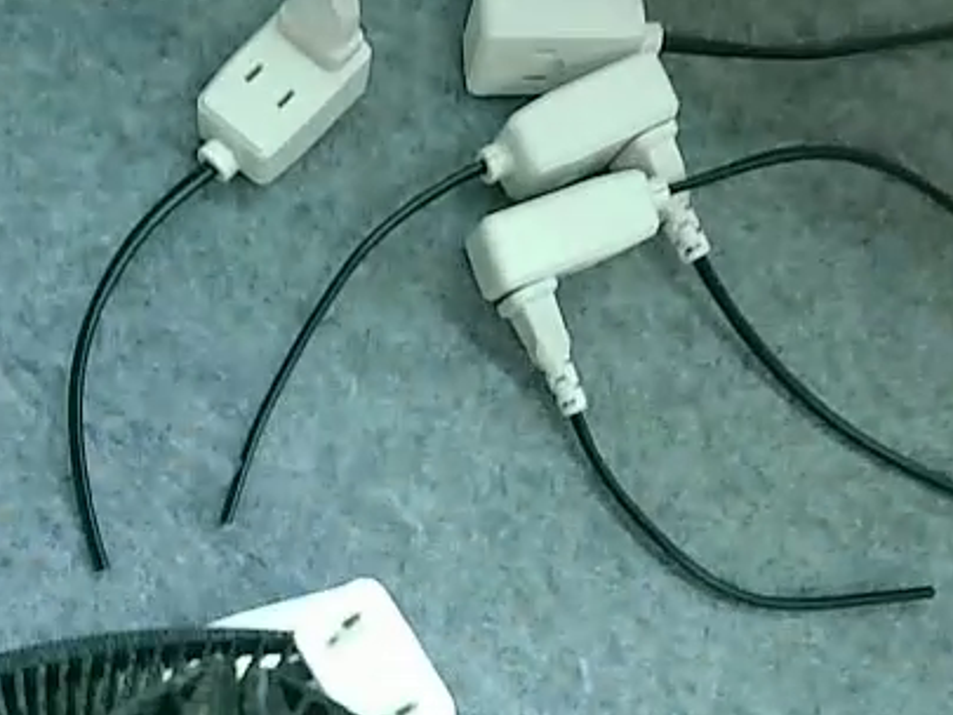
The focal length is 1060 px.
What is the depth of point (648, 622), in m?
0.30
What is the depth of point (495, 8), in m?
0.30
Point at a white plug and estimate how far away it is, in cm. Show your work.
Location: (565, 135)
Edges: (489, 169), (671, 88)
Apparent span = sqrt((671 - 489)^2 + (169 - 88)^2) = 199 px
Physical span ≈ 5.5 cm
Distance = focal length * physical span / apparent span = 1060 * 5.5 / 199 = 29.3 cm
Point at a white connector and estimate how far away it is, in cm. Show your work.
Location: (292, 81)
Edges: (257, 32), (352, 105)
Apparent span = sqrt((352 - 257)^2 + (105 - 32)^2) = 120 px
Physical span ≈ 3.4 cm
Distance = focal length * physical span / apparent span = 1060 * 3.4 / 120 = 30.0 cm
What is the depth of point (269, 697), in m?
0.12
